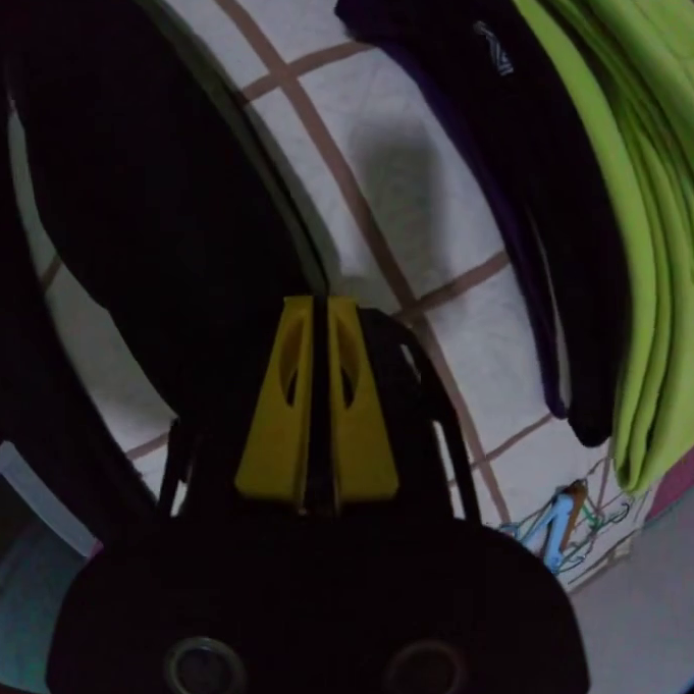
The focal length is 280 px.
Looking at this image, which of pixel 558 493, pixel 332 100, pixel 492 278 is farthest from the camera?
pixel 558 493

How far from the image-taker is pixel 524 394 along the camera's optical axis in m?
0.256

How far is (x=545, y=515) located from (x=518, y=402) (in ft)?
0.796

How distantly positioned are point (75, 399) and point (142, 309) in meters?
0.155

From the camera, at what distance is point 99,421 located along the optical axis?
22.5 cm

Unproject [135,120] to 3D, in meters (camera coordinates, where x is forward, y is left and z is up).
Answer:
(0.128, 0.150, 0.164)

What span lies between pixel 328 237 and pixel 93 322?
0.222 meters

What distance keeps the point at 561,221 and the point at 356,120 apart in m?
0.146

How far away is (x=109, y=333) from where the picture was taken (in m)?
0.197

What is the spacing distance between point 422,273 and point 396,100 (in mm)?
131

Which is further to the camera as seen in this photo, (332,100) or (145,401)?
(145,401)

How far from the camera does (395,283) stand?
207 mm

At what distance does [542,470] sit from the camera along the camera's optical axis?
30.4 cm

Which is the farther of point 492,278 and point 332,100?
point 492,278

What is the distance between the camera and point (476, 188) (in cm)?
18.6

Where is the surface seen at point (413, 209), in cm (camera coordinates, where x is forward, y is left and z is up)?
(18.8, -4.9, 9.8)

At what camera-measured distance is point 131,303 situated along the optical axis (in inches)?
6.96

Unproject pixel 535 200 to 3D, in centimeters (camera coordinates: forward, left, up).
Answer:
(12.2, -10.2, 7.7)

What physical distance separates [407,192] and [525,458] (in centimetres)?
31.4

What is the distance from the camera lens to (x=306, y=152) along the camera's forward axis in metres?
0.166

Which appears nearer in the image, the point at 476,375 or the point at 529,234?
the point at 529,234

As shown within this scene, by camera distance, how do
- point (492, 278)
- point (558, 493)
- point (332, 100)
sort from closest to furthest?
1. point (332, 100)
2. point (492, 278)
3. point (558, 493)

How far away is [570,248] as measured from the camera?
4.64 inches
